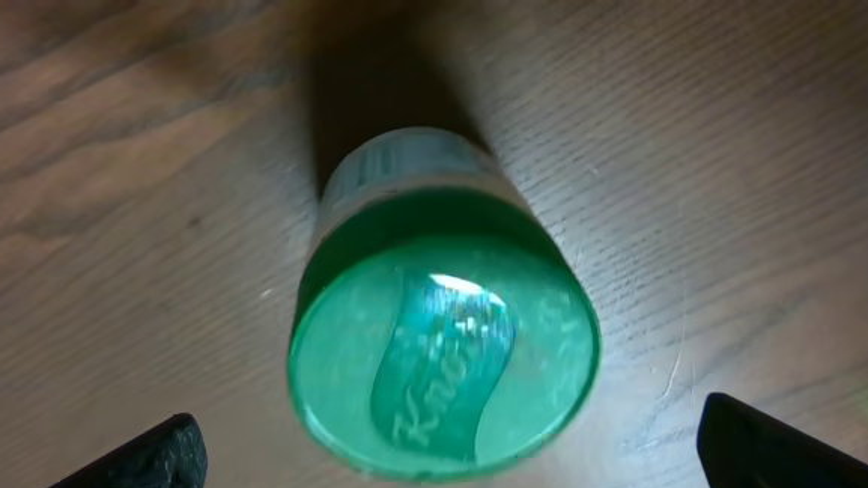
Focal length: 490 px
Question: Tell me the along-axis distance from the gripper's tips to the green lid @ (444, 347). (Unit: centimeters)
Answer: 1 cm

